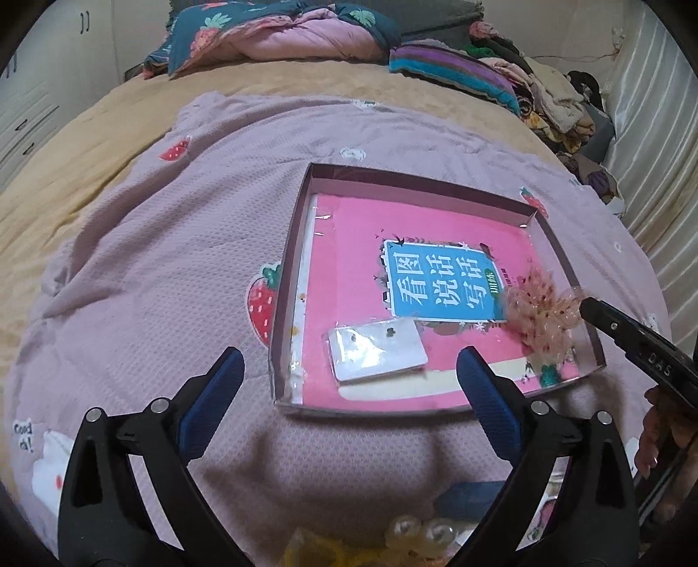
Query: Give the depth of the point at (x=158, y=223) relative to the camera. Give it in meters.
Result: approximately 0.213 meters
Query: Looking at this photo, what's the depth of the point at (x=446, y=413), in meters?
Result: approximately 0.163 meters
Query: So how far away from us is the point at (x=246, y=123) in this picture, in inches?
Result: approximately 13.9 inches
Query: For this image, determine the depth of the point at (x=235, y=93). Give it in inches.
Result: approximately 19.6 inches
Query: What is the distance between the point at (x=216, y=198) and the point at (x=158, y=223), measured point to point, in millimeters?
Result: approximately 67 millimeters
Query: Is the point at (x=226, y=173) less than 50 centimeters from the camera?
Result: yes
